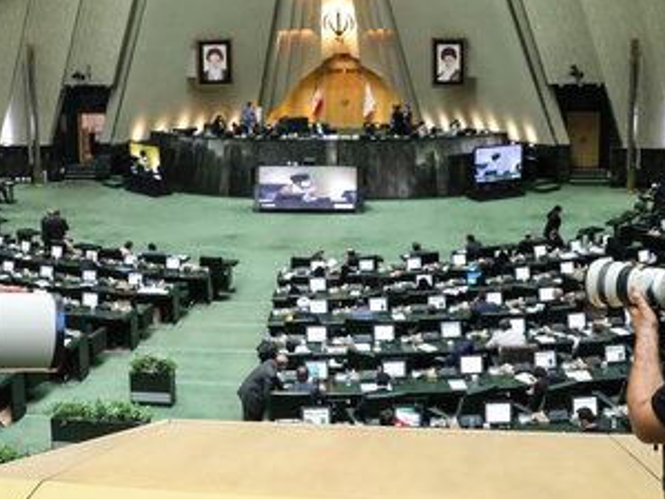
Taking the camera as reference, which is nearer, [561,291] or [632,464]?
[632,464]

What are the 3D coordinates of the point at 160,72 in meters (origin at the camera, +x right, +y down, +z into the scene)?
(-4.51, -4.65, 26.57)

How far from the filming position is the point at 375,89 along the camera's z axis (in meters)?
29.2

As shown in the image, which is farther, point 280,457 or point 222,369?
point 222,369

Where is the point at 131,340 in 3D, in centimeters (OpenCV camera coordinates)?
(-237, 107, 1218)

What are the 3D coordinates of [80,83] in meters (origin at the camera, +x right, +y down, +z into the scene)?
(-6.50, -4.29, 26.07)

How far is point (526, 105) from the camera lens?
26056 mm

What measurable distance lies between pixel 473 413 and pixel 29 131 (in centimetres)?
2021

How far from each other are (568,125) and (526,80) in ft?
5.87

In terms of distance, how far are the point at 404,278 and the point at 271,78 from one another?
50.2 feet

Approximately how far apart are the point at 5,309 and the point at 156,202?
21445mm

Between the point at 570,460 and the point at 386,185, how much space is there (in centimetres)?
2075

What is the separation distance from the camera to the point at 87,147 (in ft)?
90.8

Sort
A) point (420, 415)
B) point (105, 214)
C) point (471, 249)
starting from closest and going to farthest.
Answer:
point (420, 415), point (471, 249), point (105, 214)

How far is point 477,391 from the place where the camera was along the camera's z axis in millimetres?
8939

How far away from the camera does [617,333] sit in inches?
425

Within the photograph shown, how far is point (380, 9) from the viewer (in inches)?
1103

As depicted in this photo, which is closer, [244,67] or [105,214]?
[105,214]

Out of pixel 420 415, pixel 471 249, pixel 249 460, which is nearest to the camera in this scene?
pixel 249 460

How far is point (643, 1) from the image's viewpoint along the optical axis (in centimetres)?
2330

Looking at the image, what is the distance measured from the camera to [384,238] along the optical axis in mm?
19139

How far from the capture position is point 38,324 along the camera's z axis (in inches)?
82.4

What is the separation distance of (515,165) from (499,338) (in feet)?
47.0
